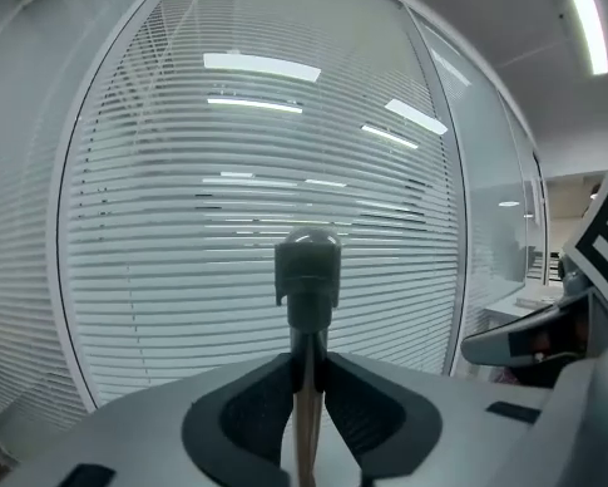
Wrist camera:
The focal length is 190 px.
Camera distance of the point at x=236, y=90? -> It's 298 millimetres away.
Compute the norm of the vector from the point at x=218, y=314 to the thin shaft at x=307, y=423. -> Approximately 242 millimetres.
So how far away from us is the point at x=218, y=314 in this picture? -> Roughly 283 millimetres.
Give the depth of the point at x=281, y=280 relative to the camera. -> I'd estimate 89 millimetres.
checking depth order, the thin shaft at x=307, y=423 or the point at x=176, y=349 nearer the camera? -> It's the thin shaft at x=307, y=423.
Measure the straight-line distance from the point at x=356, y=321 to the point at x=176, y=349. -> Looks like 347 millimetres.
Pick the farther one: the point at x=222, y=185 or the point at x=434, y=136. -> The more distant is the point at x=434, y=136.
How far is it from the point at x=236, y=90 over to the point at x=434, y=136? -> Just about 553 millimetres.
